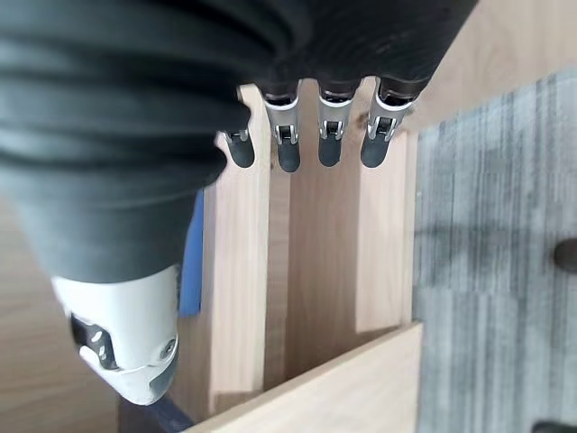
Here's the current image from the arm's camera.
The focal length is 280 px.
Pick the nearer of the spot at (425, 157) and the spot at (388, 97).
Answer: The spot at (388, 97).
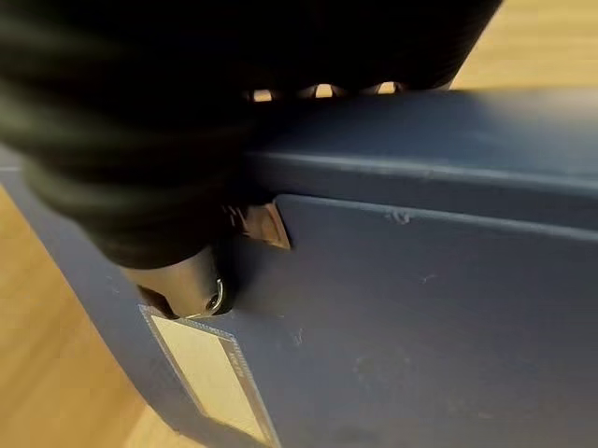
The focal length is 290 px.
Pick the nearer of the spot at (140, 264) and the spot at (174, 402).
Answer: The spot at (140, 264).
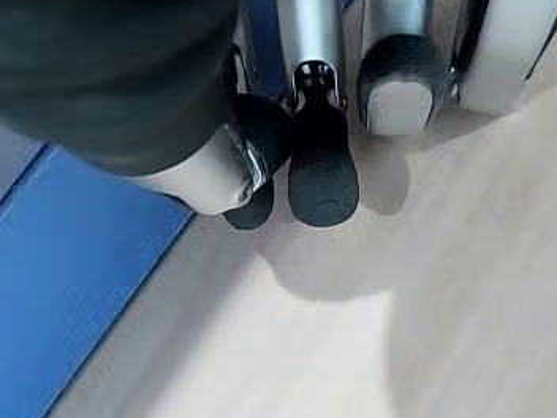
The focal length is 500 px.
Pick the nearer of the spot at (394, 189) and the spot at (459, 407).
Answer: The spot at (459, 407).
